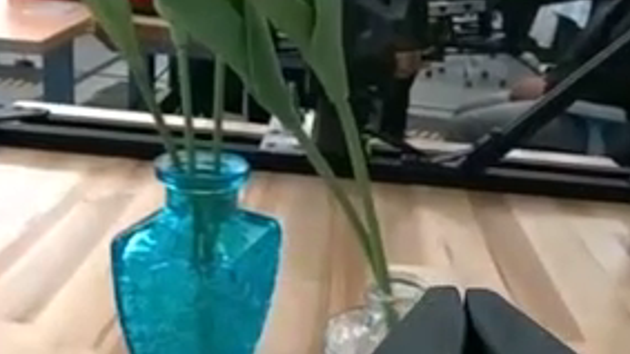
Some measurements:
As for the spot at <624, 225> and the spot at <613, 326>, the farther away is the spot at <624, 225>.
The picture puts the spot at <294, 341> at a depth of 45.6 cm.
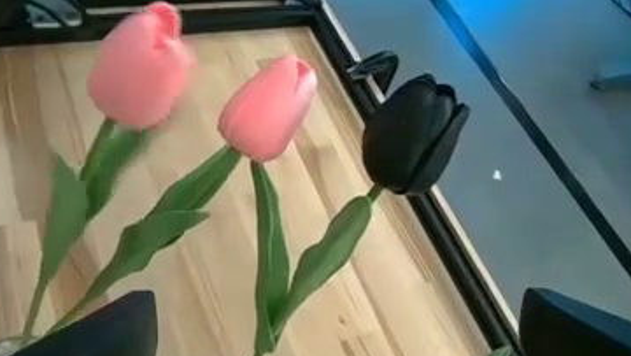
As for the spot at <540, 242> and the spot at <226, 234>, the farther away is the spot at <540, 242>.
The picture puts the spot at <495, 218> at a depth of 183.6 cm.
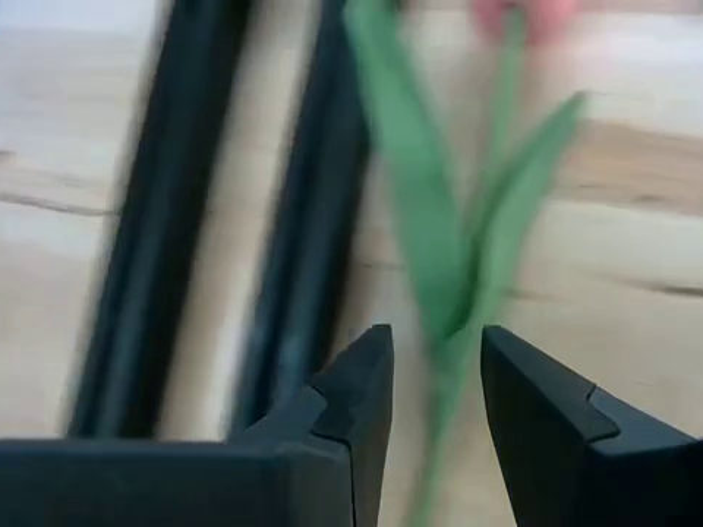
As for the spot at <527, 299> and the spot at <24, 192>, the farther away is the spot at <24, 192>.
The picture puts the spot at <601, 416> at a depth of 6.2 cm.
